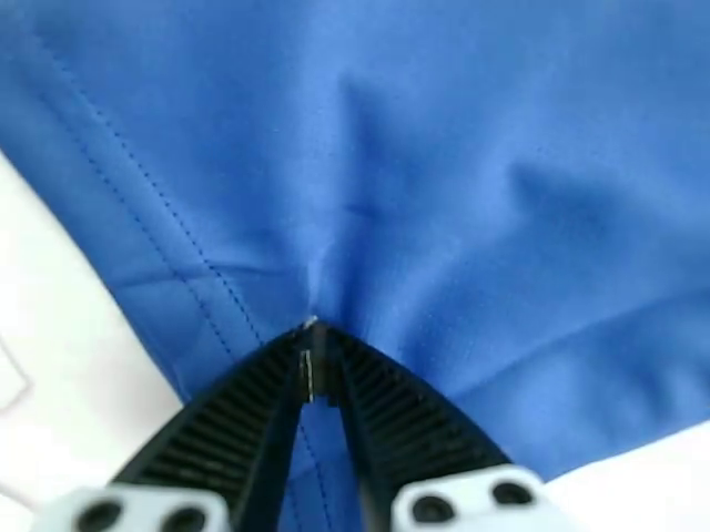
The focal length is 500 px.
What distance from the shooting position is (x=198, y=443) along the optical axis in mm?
86

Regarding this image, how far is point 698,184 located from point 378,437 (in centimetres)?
10.0

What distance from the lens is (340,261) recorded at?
124mm

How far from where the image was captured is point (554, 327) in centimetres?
13.2

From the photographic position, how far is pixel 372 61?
4.33 inches

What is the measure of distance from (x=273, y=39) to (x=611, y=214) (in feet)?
0.294

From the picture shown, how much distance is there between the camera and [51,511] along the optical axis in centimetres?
6.9

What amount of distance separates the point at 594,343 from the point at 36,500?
0.157 meters

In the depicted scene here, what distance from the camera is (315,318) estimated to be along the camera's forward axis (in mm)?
126

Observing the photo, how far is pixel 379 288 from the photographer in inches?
4.88

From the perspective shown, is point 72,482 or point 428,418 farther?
point 72,482

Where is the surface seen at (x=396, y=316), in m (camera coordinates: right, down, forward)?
(0.013, 0.014, 0.126)

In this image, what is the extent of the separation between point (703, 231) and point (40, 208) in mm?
156

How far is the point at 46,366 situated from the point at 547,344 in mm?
127

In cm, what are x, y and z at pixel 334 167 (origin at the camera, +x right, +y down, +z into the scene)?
(-0.2, -2.1, 11.6)

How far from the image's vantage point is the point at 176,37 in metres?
0.105

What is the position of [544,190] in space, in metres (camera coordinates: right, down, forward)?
(0.048, -0.017, 0.122)

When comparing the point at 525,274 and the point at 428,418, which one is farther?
the point at 525,274

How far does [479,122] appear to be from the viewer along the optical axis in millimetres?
116

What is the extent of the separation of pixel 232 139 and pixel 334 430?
3.04 inches
